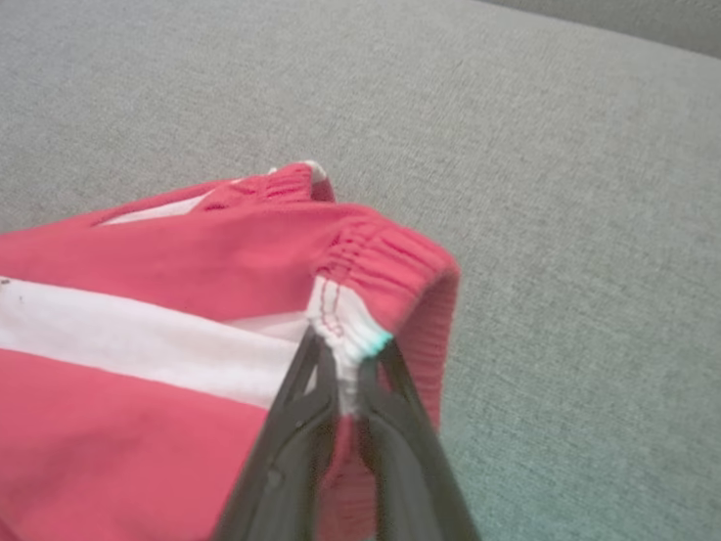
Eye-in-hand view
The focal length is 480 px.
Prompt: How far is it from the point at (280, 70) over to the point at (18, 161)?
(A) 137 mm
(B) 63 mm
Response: A

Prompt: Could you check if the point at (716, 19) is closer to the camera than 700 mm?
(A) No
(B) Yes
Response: B

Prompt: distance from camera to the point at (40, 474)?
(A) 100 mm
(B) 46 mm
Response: A

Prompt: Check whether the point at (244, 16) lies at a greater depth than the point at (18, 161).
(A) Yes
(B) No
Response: A

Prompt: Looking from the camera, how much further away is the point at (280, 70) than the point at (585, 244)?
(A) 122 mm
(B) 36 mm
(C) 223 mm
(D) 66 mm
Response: D

